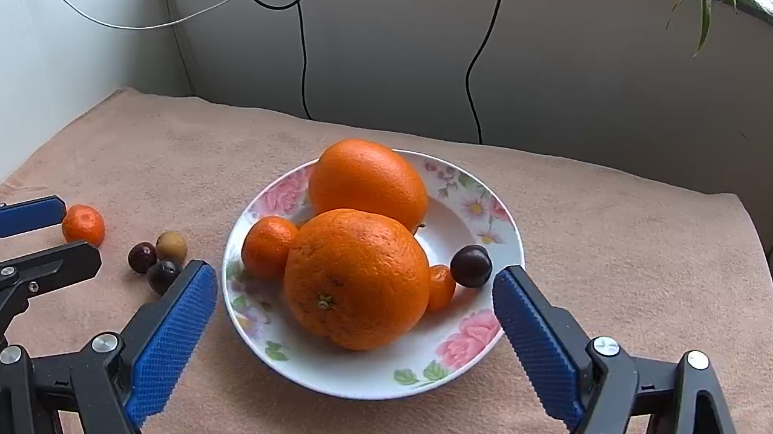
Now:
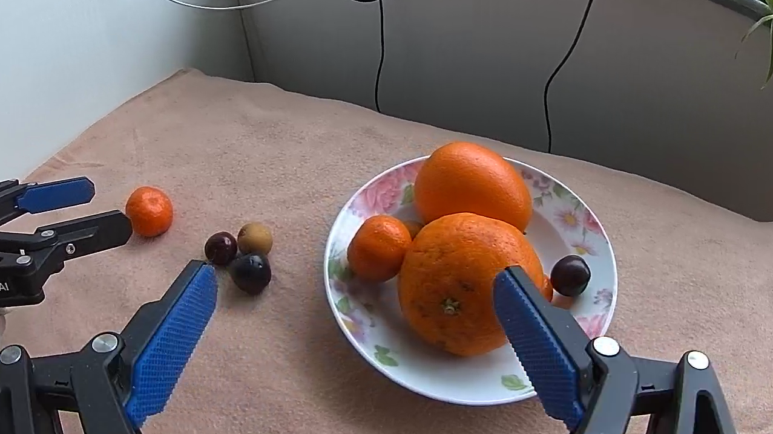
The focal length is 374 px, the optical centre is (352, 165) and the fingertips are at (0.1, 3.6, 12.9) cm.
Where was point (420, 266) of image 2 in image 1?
[295, 263]
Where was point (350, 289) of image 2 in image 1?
[248, 289]
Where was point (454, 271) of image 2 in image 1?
[324, 266]
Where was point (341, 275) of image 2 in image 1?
[238, 276]
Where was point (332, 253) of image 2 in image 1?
[231, 255]
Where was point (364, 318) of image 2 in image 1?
[259, 315]
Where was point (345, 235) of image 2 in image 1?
[240, 237]
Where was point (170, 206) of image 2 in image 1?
[101, 222]
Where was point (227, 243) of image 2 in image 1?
[146, 252]
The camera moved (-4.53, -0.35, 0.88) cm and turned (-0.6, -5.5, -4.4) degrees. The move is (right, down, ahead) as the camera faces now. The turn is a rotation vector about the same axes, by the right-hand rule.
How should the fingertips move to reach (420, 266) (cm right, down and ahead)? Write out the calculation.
Match in image 1: (295, 263)
Lens distortion: small
Without the rotation = (295, 263) rotated by (0.6, 5.5, 4.4) degrees = (324, 255)
Disparity in x = 324 - 420 = -96 px
Pixels from centre = 324 - 352 = -28 px
Depth = (focal length · move right - pixels from centre · move ahead) / disparity = (374 · (-4.53) - (-28) · 0.88) / (-96) = (-1694.22 - (-24.64)) / (-96) = -1669.58 / (-96) = 17.4 cm
Right of the camera ≈ 3.3 cm
Down from the camera ≈ 4.9 cm
From the fingertips = (right, down, depth) - fingertips = (3.3, 4.9, 17.4) - (0.1, 3.6, 12.9) = (3.2, 1.3, 4.5) cm
Between the fingers? no
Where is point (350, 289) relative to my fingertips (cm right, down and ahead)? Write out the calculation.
Match in image 1: (248, 289)
Lens distortion: too large to triangulate
Estimated depth ≈ 20.1 cm
Right of the camera ≈ -0.1 cm
Down from the camera ≈ 7.0 cm
From the fingertips = (right, down, depth) - fingertips = (-0.1, 7.0, 20.1) - (0.1, 3.6, 12.9) = (-0.2, 3.4, 7.2) cm
Between the fingers? no
